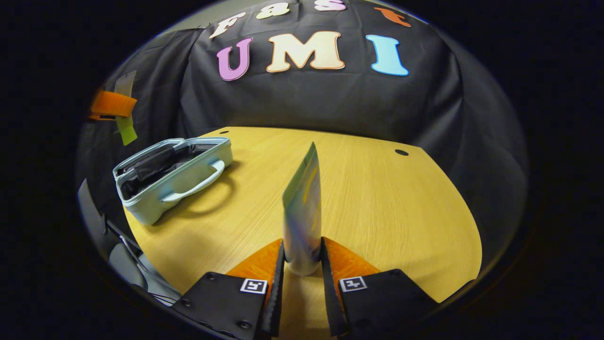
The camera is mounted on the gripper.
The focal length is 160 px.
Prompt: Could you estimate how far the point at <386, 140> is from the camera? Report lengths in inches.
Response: 23.6 inches.

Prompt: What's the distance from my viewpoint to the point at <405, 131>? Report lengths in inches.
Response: 22.3 inches.

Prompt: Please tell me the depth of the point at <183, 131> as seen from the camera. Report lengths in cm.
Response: 82.3 centimetres.

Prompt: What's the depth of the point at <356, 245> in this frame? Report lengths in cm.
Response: 18.2 centimetres.

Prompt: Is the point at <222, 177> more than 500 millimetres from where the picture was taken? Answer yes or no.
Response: No.

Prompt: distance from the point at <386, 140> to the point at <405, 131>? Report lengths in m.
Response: 0.123 metres.

